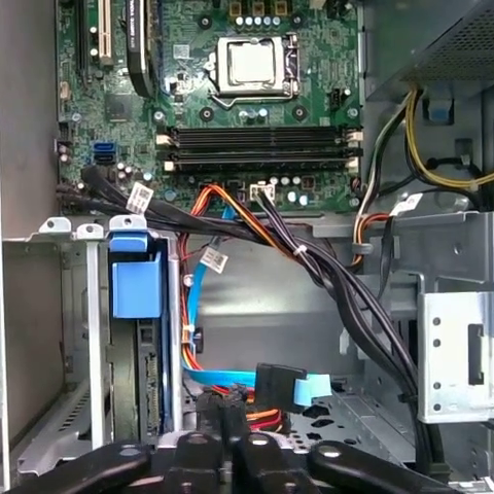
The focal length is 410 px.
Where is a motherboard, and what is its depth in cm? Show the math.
Pixel: (185, 95)
Edge pixels: (59, 106), (360, 106)
Apparent span = 360 - 59 = 301 px
Actual span: about 24.4 cm
Depth = focal length * actual span / apparent span = 410 * 24.4 / 301 = 33.2 cm
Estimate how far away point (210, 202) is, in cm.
32.6
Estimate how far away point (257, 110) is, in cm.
32.8
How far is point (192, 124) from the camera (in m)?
0.327
